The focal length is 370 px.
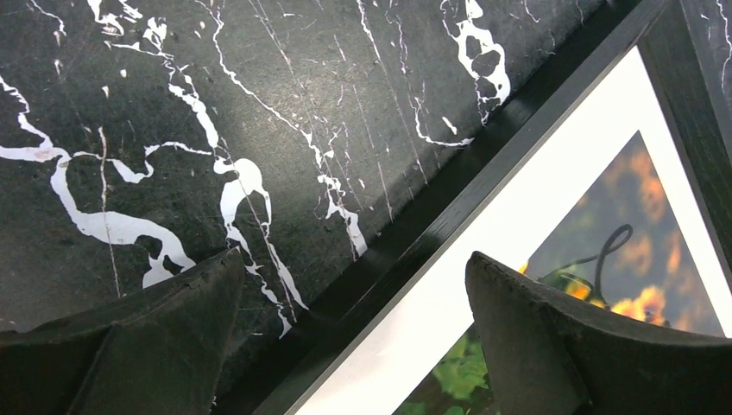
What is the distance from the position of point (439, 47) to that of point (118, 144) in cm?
13.6

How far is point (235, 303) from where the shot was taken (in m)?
0.14

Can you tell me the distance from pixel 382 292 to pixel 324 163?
0.197ft

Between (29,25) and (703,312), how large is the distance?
1.405ft

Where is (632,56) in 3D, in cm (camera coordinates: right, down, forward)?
(15.1, -8.5, 20.4)

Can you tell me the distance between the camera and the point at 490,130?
0.18 m

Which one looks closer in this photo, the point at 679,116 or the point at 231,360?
the point at 231,360

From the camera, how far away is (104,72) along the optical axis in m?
0.12

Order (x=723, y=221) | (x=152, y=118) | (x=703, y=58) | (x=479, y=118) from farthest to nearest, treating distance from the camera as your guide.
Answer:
(x=723, y=221) → (x=703, y=58) → (x=479, y=118) → (x=152, y=118)

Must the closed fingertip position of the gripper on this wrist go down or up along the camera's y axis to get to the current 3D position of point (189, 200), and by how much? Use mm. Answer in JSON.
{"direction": "up", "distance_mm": 22}

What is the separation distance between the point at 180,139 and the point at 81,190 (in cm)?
3.7

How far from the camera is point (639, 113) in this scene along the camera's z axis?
0.712 ft

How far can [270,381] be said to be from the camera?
0.501 feet

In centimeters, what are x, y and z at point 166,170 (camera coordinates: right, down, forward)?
(-7.1, -1.5, 13.6)

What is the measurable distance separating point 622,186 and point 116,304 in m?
0.26

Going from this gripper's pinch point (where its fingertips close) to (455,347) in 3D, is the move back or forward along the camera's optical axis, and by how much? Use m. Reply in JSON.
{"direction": "forward", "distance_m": 0.048}

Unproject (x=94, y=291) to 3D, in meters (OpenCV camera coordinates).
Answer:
(-0.096, 0.029, 0.134)

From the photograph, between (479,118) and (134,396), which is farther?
(479,118)

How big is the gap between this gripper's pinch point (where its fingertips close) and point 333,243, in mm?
19

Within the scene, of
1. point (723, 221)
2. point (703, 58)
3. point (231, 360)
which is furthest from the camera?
point (723, 221)

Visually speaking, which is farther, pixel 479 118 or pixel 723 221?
pixel 723 221

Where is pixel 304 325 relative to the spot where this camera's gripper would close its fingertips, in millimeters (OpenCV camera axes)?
(-22, 32, 14)

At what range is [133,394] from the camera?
0.252 ft

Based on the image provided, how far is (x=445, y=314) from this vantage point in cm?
19.1

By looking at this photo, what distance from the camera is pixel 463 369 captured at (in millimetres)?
203

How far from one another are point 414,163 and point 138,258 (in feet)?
0.40

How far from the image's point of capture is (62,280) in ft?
0.42
